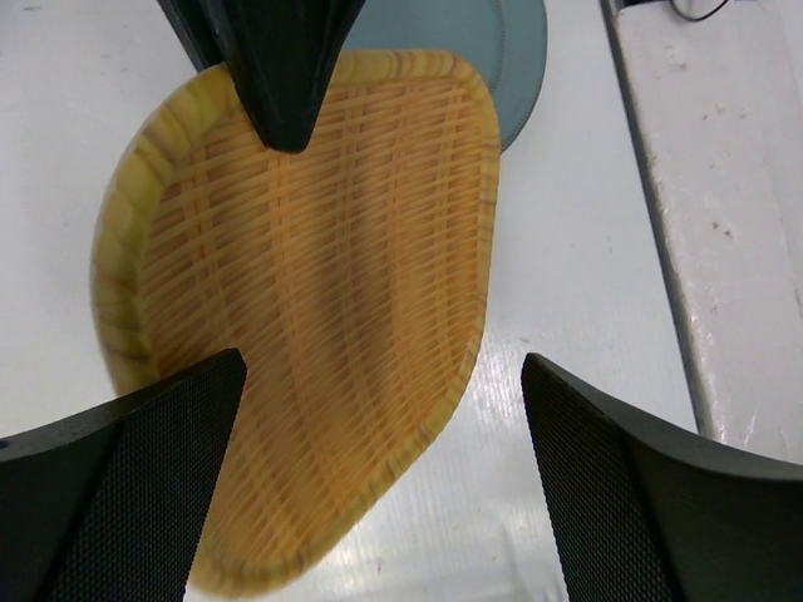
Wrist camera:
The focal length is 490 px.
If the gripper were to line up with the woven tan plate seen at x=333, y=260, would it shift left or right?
left
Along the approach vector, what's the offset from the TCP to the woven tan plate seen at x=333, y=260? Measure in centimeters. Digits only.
4.6
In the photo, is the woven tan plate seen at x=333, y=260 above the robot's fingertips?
yes
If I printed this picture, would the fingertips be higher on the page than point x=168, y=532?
yes
